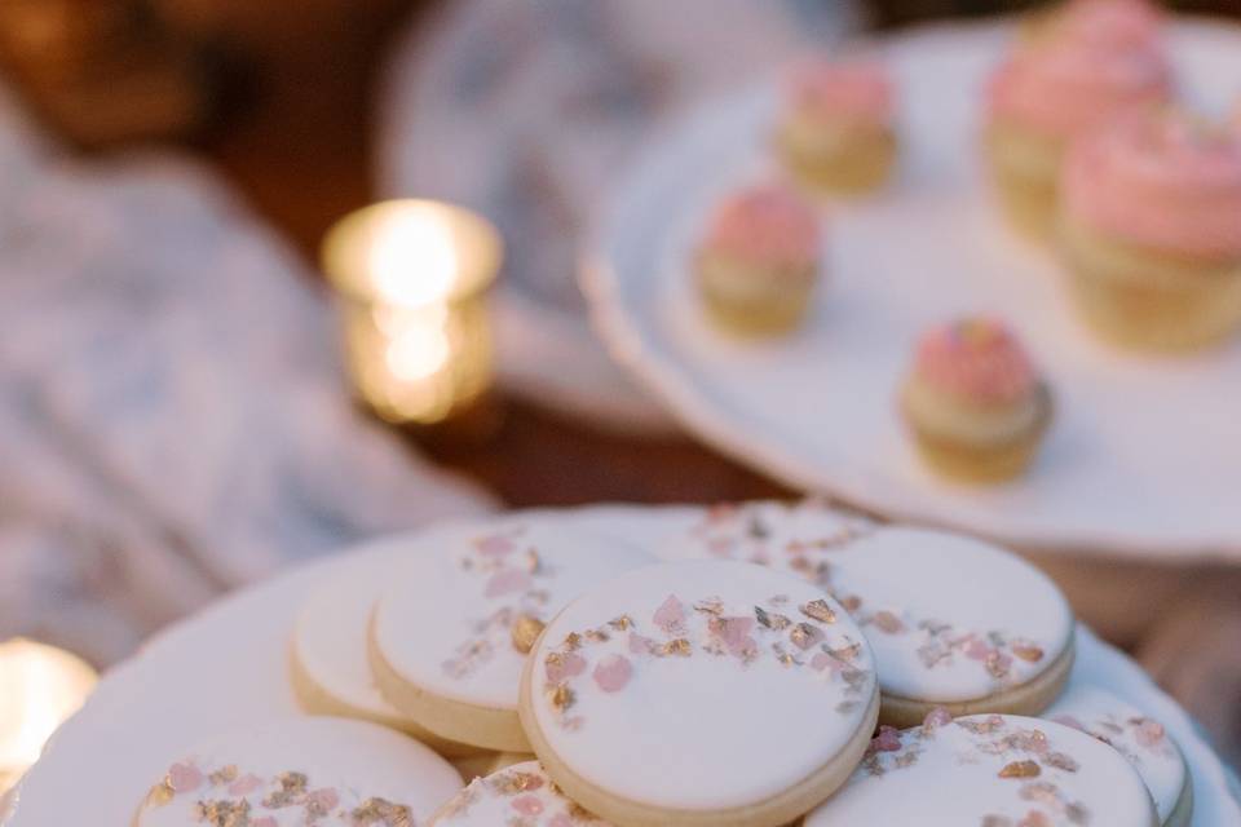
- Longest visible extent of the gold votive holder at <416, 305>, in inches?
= 2.9
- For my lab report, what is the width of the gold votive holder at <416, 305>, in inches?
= 1.9
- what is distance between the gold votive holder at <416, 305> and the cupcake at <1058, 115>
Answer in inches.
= 8.4
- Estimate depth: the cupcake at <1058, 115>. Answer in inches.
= 24.3
